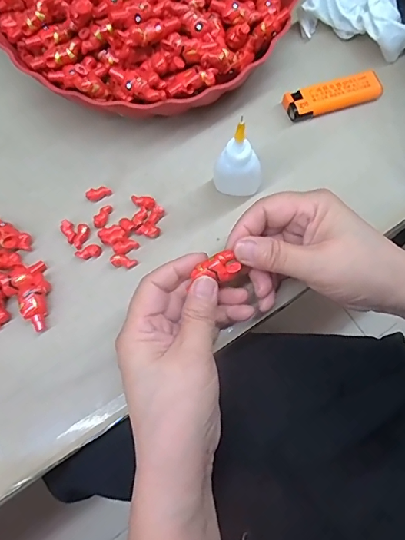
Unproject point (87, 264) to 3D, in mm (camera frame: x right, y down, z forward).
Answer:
(-83, -4, 319)

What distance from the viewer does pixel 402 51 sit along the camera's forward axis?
345 millimetres

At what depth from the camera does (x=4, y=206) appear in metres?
0.334

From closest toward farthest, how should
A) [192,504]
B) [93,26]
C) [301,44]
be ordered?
[192,504]
[93,26]
[301,44]

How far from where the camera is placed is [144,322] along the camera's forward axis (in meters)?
0.260

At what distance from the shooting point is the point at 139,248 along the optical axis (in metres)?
0.319

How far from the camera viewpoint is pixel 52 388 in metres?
0.304

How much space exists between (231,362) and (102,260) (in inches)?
5.96

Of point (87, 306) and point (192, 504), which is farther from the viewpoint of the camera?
point (87, 306)

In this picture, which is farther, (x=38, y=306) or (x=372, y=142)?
(x=372, y=142)

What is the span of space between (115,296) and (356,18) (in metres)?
0.295

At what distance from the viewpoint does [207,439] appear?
25.0 cm

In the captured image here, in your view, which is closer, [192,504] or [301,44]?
[192,504]

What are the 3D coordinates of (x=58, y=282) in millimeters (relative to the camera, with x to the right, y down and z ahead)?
(-103, 8, 317)

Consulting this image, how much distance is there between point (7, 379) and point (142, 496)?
0.418ft

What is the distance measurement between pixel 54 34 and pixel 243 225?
192 mm

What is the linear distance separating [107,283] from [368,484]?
0.205 m

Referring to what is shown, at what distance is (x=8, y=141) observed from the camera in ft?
1.140

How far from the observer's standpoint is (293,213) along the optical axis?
265mm

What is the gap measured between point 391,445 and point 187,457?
0.114 meters

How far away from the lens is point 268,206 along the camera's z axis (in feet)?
0.883

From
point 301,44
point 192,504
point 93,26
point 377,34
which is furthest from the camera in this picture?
point 301,44

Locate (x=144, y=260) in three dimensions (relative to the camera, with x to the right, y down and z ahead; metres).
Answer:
(-0.042, -0.007, 0.318)
